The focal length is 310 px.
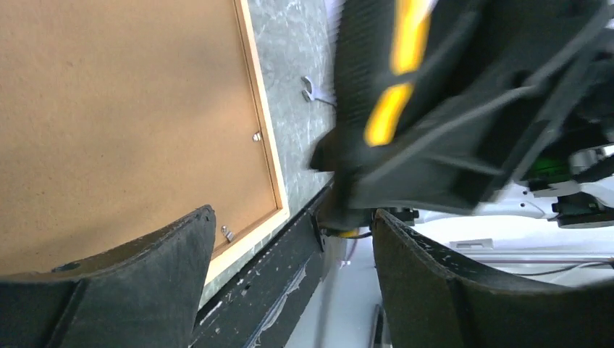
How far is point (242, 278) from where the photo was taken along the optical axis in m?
0.320

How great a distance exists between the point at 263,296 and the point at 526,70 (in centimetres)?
31.8

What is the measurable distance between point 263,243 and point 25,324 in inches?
12.64

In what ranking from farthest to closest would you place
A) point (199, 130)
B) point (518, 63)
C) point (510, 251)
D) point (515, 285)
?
point (510, 251) → point (199, 130) → point (518, 63) → point (515, 285)

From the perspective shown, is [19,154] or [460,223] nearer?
[19,154]

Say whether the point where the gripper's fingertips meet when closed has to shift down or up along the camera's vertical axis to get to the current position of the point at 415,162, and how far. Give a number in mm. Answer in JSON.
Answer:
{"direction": "up", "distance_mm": 23}

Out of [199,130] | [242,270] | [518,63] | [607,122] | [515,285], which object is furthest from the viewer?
[242,270]

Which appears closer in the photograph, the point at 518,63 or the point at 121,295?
the point at 121,295

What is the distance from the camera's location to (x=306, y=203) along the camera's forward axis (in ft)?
1.617

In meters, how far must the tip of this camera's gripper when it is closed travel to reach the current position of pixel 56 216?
0.134

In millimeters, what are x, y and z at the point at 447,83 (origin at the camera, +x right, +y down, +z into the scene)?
(69, -46, 153)

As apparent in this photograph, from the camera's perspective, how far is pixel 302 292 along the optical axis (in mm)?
432

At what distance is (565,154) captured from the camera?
0.231 meters

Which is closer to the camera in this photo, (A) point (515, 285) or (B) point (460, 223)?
(A) point (515, 285)

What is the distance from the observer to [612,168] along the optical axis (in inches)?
9.27

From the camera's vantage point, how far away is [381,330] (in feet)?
2.707

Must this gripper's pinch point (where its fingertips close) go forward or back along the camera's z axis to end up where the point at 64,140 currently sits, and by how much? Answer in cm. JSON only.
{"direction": "forward", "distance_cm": 3.0}

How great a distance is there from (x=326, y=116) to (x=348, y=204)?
20.86 inches

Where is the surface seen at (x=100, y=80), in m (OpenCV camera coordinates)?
(-0.135, -0.063, 0.202)

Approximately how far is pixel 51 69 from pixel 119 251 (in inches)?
5.96

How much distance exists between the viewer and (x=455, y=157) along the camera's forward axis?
13.6cm

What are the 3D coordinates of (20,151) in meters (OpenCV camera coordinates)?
(-0.147, -0.012, 0.160)

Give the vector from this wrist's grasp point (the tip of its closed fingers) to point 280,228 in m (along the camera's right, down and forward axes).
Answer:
(-0.027, 0.051, 0.261)

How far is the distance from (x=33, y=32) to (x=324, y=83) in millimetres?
517

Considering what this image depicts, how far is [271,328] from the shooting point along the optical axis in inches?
13.84

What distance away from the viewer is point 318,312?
472 mm
